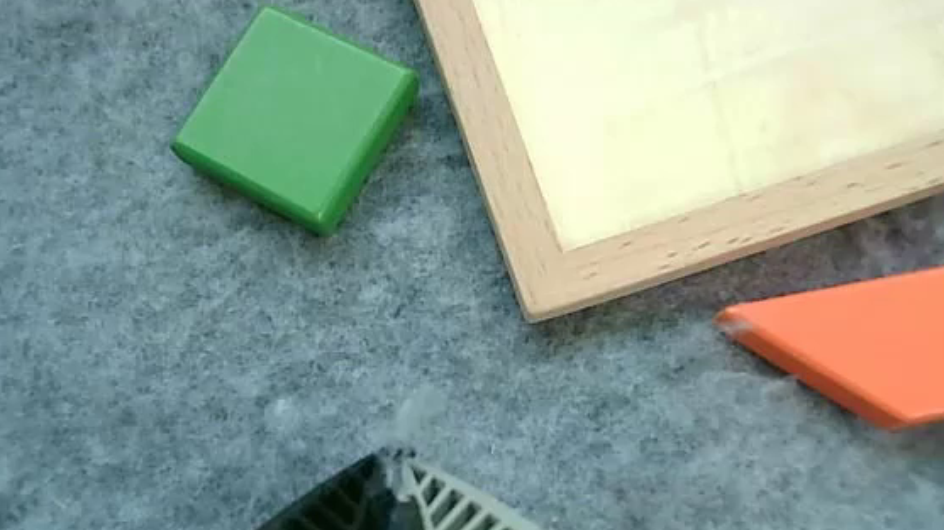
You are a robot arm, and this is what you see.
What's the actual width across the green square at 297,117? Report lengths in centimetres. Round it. 4 cm
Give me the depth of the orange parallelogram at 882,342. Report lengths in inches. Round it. 5 in
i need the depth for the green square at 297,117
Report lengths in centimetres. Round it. 14 cm
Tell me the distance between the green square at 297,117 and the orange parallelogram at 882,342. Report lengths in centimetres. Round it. 11 cm
